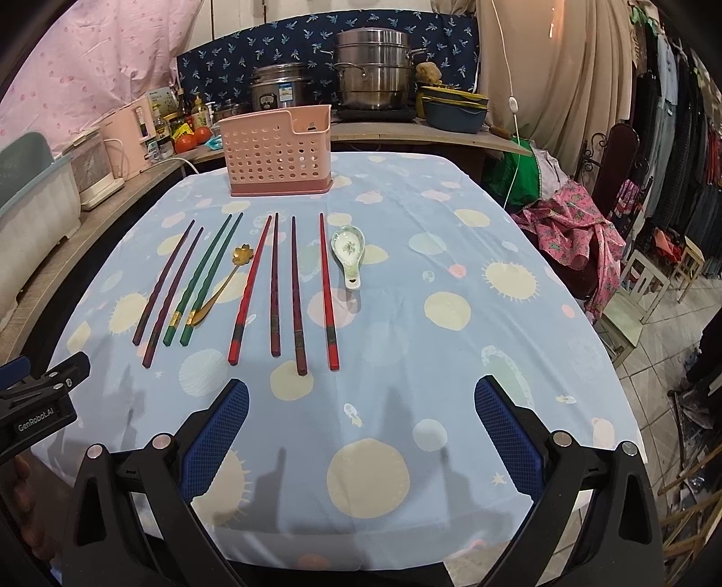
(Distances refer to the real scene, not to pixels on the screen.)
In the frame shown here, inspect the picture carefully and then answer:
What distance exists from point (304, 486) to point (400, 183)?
466 mm

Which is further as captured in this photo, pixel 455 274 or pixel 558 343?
pixel 455 274

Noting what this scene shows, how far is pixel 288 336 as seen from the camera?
232mm

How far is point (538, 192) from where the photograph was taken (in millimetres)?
821

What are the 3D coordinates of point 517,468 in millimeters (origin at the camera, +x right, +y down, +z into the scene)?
(50, 53, 69)

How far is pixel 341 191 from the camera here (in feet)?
1.42

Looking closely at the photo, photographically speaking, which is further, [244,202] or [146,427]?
[244,202]

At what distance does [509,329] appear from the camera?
0.23 metres

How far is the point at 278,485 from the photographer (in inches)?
5.71

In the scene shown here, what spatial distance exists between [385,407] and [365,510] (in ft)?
0.24

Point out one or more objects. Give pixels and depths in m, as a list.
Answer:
- chopsticks (296, 297): 0.263 m

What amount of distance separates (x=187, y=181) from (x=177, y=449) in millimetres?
686

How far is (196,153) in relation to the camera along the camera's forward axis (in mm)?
664

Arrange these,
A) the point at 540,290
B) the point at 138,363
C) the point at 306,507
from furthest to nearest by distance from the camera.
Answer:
the point at 540,290
the point at 138,363
the point at 306,507

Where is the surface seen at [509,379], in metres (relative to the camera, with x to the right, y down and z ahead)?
(0.119, 0.062, 0.199)

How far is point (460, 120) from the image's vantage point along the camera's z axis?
0.71 meters

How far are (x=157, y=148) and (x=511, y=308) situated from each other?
115.3 cm

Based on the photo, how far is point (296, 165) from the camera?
401 millimetres
